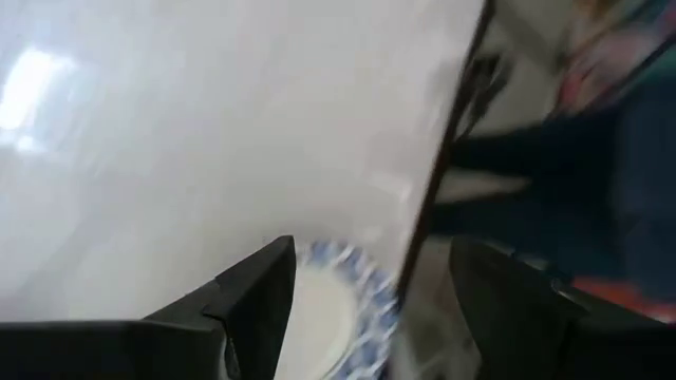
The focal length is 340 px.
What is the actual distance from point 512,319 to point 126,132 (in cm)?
26.8

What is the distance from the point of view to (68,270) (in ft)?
0.797

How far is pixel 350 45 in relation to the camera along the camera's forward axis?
1.120 feet

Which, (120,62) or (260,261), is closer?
(260,261)

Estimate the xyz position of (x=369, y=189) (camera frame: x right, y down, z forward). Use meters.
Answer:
(0.031, -0.005, 0.374)

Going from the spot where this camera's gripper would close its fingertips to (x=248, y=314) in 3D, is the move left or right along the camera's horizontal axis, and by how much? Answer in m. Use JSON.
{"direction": "left", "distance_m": 0.029}

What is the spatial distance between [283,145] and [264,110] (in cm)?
3.5

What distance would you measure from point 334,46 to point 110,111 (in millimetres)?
200

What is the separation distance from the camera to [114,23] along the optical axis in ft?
0.758

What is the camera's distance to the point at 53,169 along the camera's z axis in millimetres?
227

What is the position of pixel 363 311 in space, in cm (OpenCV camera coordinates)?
(2.4, 12.2, 35.5)

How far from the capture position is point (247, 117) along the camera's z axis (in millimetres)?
293

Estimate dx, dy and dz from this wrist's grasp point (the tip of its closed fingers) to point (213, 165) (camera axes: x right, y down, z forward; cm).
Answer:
(-11.6, -4.3, 17.5)

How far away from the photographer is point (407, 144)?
39.3 centimetres

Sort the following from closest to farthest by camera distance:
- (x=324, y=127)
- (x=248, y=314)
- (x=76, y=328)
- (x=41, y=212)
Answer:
(x=76, y=328) < (x=248, y=314) < (x=41, y=212) < (x=324, y=127)

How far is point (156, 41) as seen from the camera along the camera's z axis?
245 mm

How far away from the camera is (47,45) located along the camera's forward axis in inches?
8.45

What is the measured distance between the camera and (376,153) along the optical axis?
0.372m

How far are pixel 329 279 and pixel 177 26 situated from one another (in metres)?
0.252

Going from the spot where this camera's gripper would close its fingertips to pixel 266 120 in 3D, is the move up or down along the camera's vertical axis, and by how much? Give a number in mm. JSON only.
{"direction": "up", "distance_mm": 84}

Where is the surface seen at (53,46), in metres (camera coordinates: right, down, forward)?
(-0.184, -0.094, 0.216)

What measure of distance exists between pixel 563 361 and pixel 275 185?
0.280 metres

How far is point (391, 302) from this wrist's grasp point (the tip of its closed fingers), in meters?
0.268

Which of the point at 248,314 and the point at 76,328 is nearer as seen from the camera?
the point at 76,328

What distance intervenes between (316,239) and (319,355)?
11.6 cm

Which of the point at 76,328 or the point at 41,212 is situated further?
the point at 41,212

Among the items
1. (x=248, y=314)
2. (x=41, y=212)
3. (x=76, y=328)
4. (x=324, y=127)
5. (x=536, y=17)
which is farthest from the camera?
(x=536, y=17)
